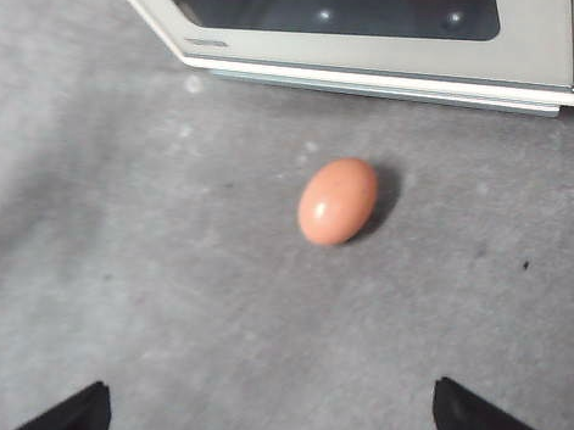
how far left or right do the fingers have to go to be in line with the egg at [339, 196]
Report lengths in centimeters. 4.0 cm right
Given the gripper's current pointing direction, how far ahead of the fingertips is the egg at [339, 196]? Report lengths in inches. 8.5 in
